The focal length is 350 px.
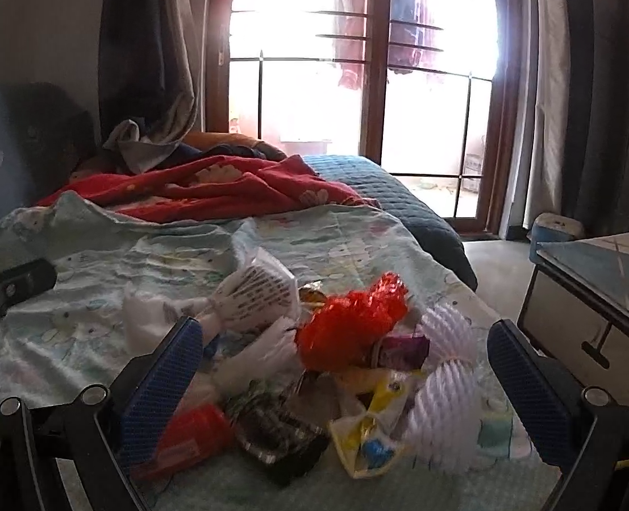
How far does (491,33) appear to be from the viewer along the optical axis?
5.096 feet

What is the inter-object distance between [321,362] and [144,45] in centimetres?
137.0

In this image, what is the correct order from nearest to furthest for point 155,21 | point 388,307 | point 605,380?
point 388,307 < point 605,380 < point 155,21

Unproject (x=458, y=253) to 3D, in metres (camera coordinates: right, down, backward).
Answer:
(0.374, 0.000, -0.853)

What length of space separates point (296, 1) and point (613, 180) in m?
2.17

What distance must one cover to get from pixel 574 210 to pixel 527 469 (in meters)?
2.17

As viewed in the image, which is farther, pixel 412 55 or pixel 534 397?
pixel 412 55

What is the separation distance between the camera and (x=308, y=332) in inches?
10.19

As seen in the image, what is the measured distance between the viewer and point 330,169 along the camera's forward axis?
53.14 inches

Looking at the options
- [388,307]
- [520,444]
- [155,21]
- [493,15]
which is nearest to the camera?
[520,444]

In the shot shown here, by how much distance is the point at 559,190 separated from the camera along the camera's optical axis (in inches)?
62.90

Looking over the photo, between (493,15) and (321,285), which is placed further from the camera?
(493,15)

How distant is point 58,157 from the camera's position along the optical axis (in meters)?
1.20

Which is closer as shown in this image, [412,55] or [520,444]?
[520,444]

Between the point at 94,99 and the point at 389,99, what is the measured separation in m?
1.58

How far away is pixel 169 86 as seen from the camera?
117.7 cm

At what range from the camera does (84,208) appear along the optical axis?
1.622ft

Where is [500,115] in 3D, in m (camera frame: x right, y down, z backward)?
(1.096, -0.817, -1.731)

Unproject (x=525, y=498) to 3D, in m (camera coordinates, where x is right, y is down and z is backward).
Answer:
(0.134, 0.169, -0.160)

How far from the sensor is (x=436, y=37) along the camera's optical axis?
1.57 meters

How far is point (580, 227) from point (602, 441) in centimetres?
203.8

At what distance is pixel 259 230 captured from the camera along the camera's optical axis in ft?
1.83

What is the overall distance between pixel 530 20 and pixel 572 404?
2177 millimetres
